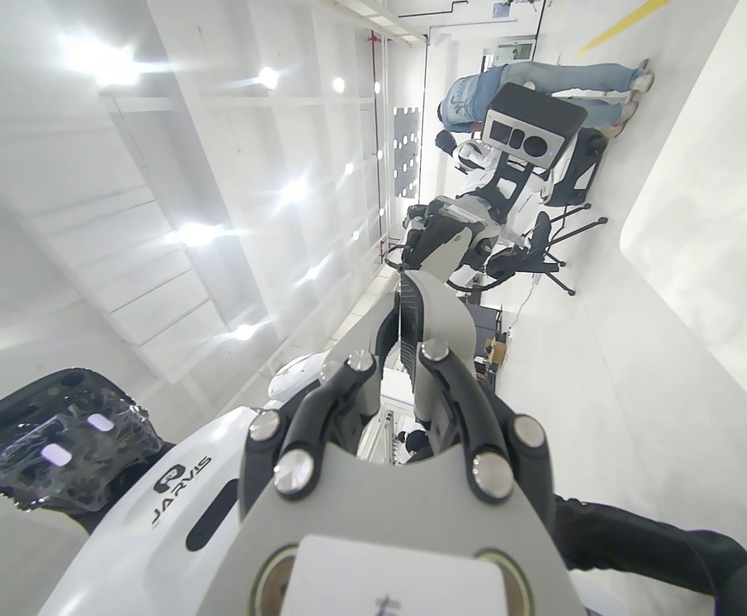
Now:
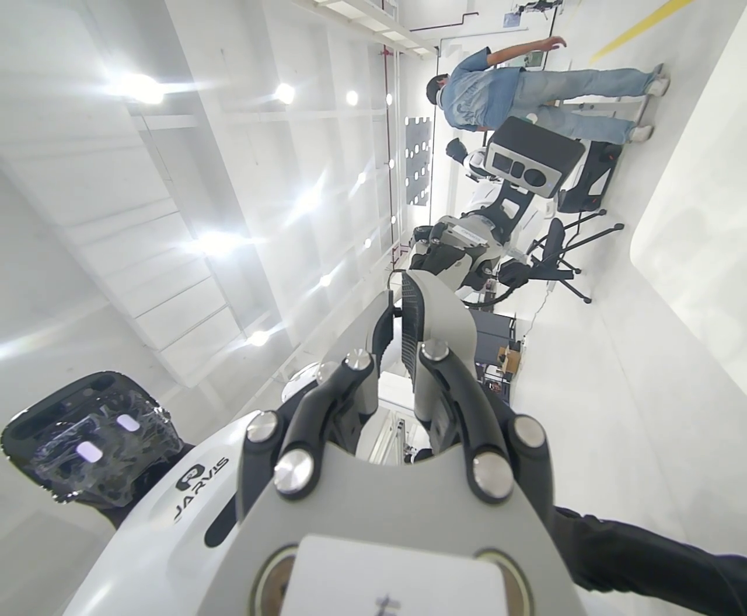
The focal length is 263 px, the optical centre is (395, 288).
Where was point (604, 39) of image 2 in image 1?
[591, 33]
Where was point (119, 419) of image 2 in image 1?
[90, 418]
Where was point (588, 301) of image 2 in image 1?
[572, 293]
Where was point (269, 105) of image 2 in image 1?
[252, 90]
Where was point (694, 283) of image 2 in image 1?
[686, 272]
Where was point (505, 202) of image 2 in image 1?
[501, 182]
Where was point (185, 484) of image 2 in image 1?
[164, 486]
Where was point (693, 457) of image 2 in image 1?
[670, 441]
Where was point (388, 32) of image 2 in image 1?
[376, 17]
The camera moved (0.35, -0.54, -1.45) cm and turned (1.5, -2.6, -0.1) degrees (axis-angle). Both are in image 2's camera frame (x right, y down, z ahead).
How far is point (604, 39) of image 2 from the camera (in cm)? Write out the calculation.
Match in image 1: (591, 33)
Lens distortion: small
Without the rotation = (591, 33) rotated by (-1.5, 2.6, 0.1) degrees = (605, 38)
Disparity in x = 605 - 604 = 1 px, too small to triangulate
Depth ~ 295.9 cm
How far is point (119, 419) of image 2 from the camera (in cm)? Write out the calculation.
Match in image 1: (90, 418)
Lens distortion: small
Without the rotation = (90, 418) rotated by (-1.5, 2.6, 0.1) degrees = (113, 419)
Disparity in x = 113 - 119 = -6 px, too small to triangulate
Depth ~ 40.8 cm
